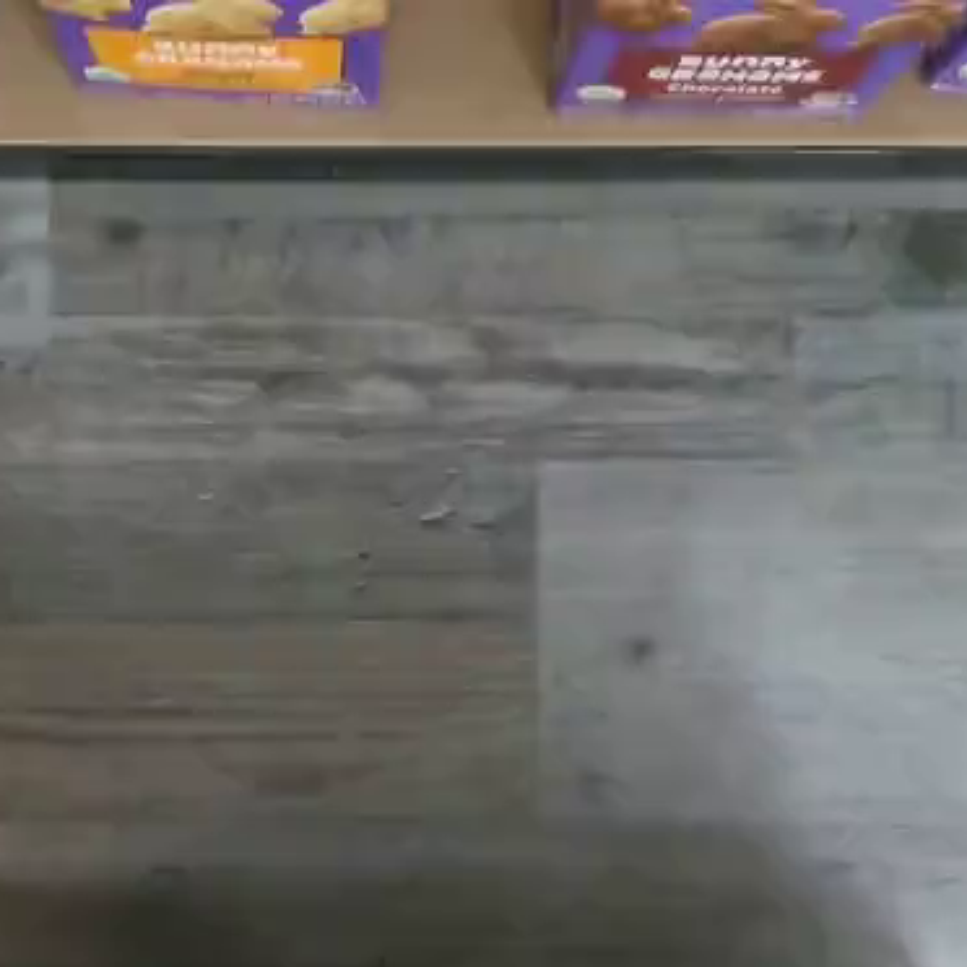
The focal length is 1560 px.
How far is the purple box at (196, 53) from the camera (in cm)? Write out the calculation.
Physical size: about 13.6 cm
Endpoints: (63, 53), (380, 53)
Size in pixels = 380 - 63 = 317 px
Distance = focal length * physical size / size in pixels = 1560 * 13.6 / 317 = 66.9 cm
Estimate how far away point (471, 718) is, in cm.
79.3
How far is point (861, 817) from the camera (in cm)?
78.9
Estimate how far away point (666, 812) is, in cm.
79.1
